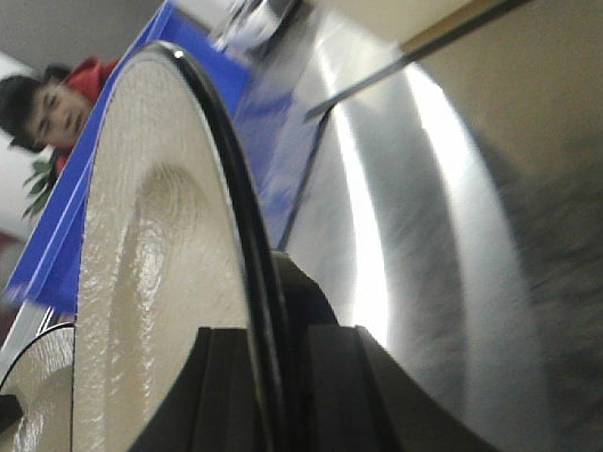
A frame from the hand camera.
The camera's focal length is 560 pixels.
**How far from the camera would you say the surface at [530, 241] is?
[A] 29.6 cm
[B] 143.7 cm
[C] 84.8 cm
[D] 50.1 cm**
A

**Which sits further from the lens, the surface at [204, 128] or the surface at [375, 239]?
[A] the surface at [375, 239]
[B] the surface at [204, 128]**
A

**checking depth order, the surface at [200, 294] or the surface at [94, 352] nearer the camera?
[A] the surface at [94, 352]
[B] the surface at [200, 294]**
B

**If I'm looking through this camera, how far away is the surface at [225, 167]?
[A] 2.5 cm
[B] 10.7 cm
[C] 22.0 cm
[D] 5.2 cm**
B

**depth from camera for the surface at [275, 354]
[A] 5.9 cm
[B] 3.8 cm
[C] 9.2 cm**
C

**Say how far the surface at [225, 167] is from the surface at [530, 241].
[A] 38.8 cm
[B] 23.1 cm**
B

